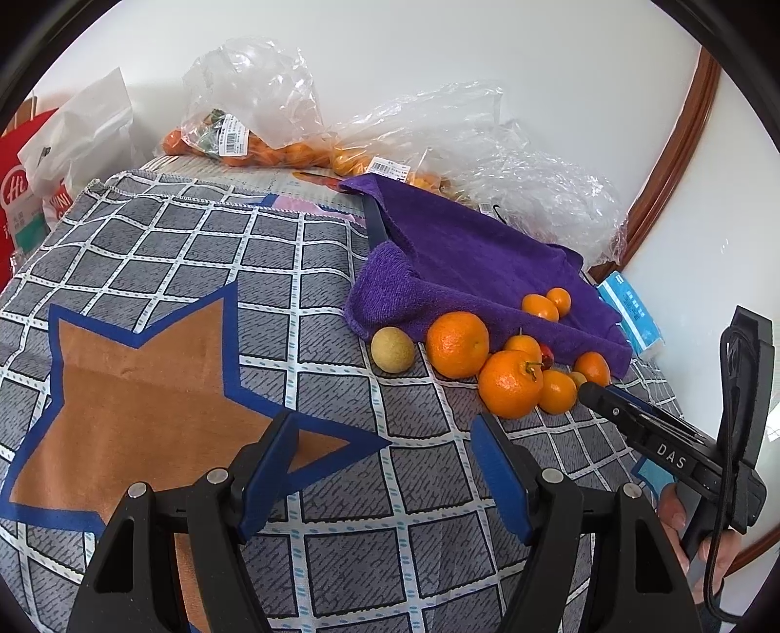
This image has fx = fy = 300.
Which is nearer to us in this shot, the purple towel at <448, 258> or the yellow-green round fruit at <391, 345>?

yellow-green round fruit

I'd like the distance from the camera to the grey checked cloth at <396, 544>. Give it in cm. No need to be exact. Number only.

10

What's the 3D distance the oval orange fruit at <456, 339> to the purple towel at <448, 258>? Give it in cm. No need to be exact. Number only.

15

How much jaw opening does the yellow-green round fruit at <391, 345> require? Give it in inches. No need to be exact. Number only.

1

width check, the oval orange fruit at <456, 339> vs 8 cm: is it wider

no

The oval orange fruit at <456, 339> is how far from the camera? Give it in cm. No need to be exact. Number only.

16

